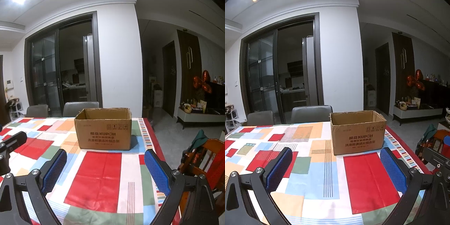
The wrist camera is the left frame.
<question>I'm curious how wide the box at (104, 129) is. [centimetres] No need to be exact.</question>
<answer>23 centimetres</answer>
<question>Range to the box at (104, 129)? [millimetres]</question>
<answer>423 millimetres</answer>
